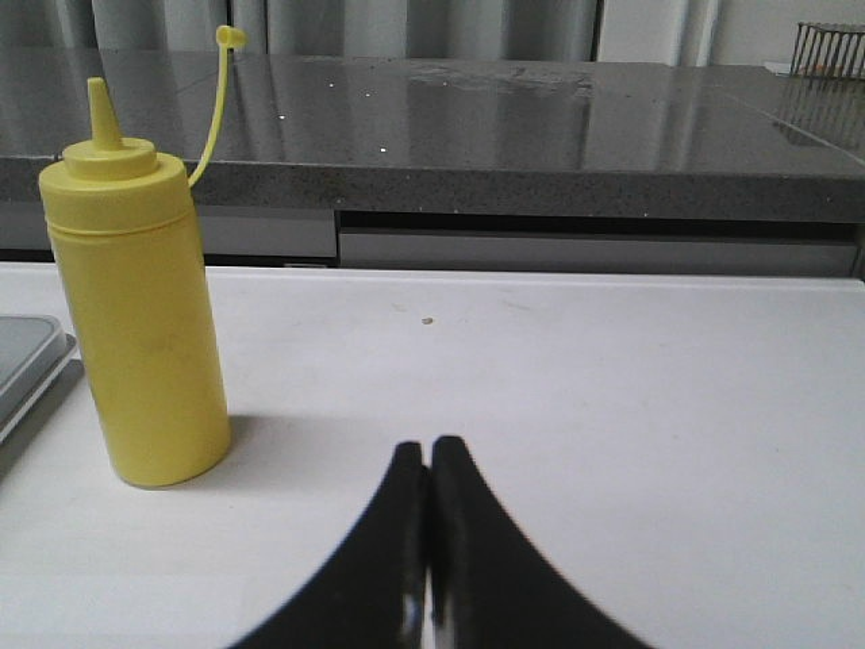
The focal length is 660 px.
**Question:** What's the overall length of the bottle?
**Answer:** Around 19.9 centimetres

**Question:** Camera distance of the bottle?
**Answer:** Around 28.4 centimetres

